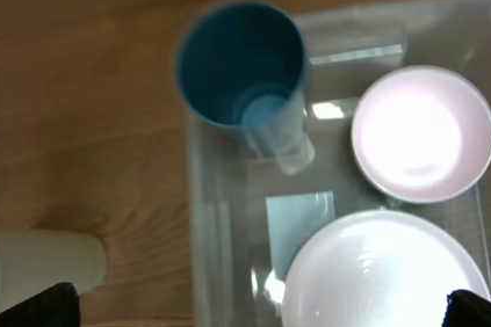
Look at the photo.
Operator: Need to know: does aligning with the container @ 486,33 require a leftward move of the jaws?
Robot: No
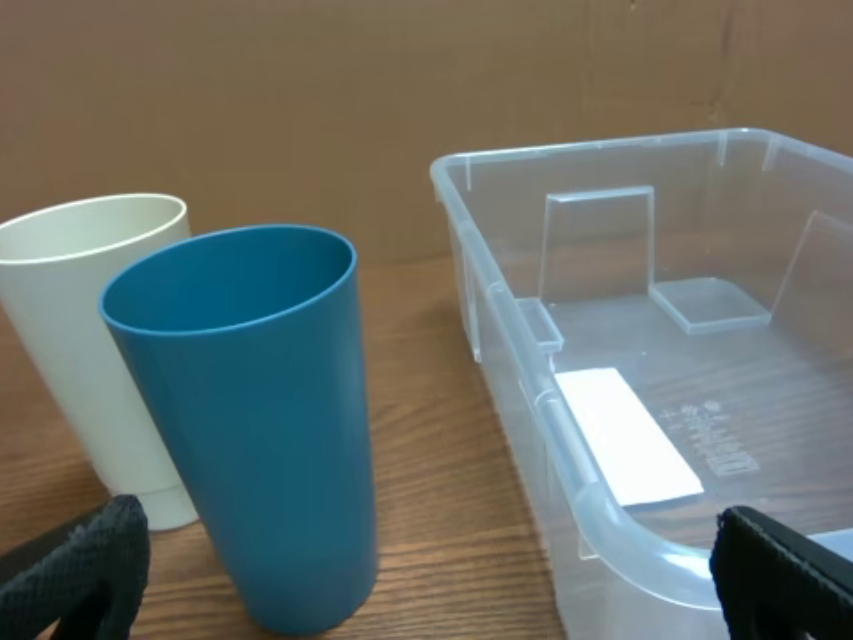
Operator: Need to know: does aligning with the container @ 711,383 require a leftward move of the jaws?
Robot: No
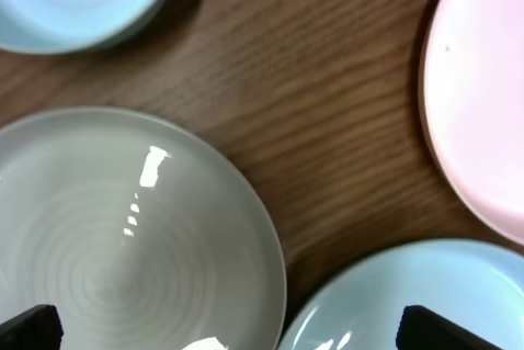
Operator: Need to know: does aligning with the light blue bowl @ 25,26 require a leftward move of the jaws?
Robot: Yes
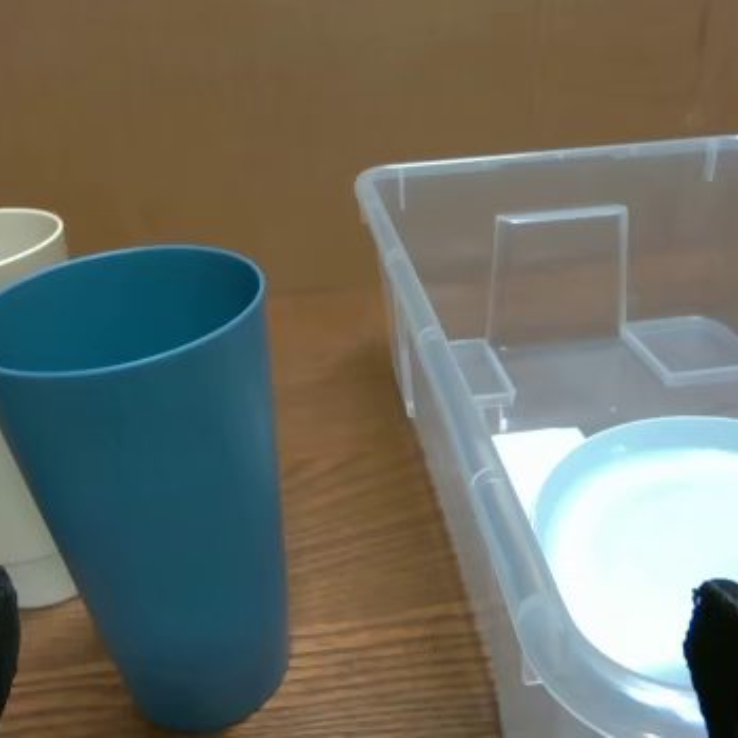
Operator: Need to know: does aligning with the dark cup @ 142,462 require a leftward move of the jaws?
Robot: Yes
